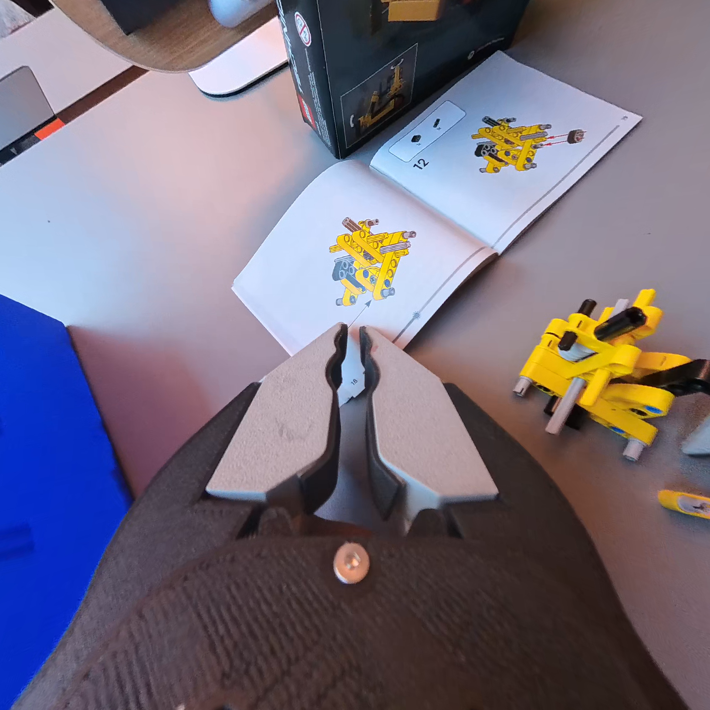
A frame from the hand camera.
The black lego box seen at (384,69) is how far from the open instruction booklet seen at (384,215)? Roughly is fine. 8 cm
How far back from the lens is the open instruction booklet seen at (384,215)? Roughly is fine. 16 cm
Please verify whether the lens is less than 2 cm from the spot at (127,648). no
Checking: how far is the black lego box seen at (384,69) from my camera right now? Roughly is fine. 16 cm
